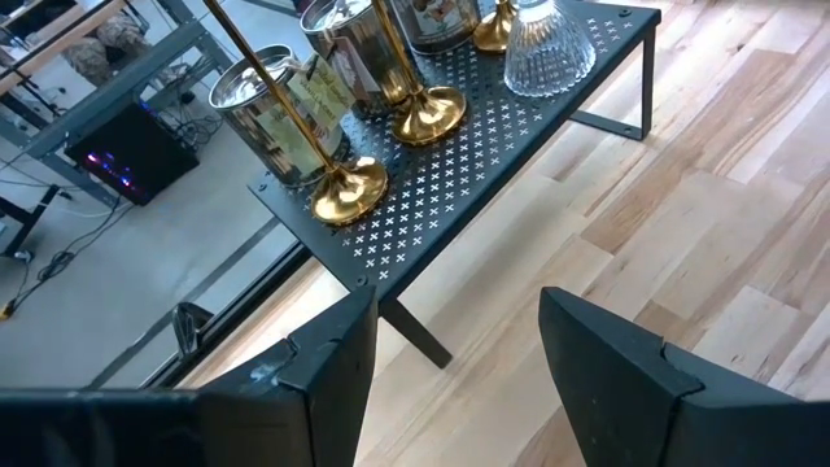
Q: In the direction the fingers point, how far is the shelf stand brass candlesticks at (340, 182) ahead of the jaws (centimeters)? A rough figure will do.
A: About 23cm along the axis.
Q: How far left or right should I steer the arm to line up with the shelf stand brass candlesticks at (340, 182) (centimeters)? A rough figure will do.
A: Should be 7cm left.
